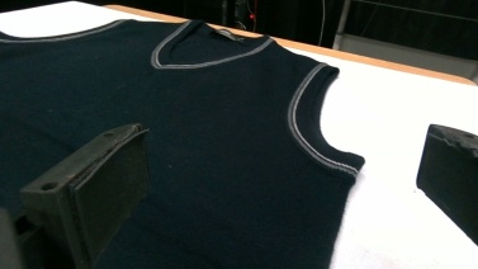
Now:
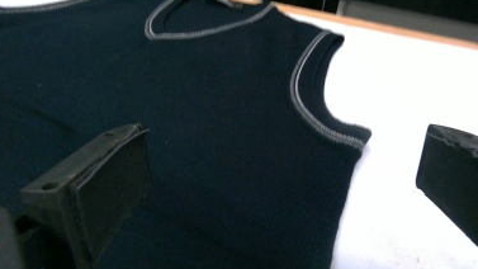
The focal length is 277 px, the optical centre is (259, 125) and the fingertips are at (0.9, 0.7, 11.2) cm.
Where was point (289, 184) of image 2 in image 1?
[286, 209]
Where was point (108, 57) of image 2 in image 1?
[116, 85]
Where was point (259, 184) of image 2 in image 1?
[257, 208]
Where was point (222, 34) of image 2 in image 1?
[224, 66]
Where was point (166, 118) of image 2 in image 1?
[170, 144]
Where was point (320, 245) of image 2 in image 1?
[315, 267]
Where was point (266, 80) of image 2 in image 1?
[266, 109]
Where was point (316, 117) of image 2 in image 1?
[312, 145]
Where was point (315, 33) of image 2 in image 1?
[311, 66]
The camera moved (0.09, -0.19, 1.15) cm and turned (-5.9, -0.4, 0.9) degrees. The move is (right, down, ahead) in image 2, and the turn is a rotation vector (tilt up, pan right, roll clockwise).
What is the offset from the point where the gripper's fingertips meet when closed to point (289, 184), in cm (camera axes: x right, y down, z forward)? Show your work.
In image 1: (286, 209)
Lens distortion: small
Corrected for the turn = (286, 209) rotated by (5.9, 0.4, -0.9) degrees = (288, 178)
Parallax in y = 178 - 184 = -6 px, too small to triangulate
Depth by eye ≈ 17.5 cm
Right of the camera = (x - centre x) * depth / focal length = (289 - 259) * 17.5 / 277 = 1.9 cm
Down from the camera = (y - centre y) * depth / focal length = (184 - 125) * 17.5 / 277 = 3.7 cm
From the fingertips = (right, down, depth) - fingertips = (1.9, 3.7, 17.5) - (0.9, 0.7, 11.2) = (1.0, 3.0, 6.3) cm
Is that point where the fingertips would close? no
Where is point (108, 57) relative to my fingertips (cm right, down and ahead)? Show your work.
In image 1: (116, 85)
Lens distortion: small
Corrected for the turn = (116, 85) rotated by (5.9, 0.4, -0.9) degrees = (115, 58)
Parallax in x = 115 - 108 = 7 px, too small to triangulate
Depth by eye ≈ 27.3 cm
Right of the camera = (x - centre x) * depth / focal length = (108 - 259) * 27.3 / 277 = -14.9 cm
Down from the camera = (y - centre y) * depth / focal length = (57 - 125) * 27.3 / 277 = -6.7 cm
From the fingertips = (right, down, depth) - fingertips = (-14.9, -6.7, 27.3) - (0.9, 0.7, 11.2) = (-15.8, -7.4, 16.1) cm
Is that point where the fingertips would close? no
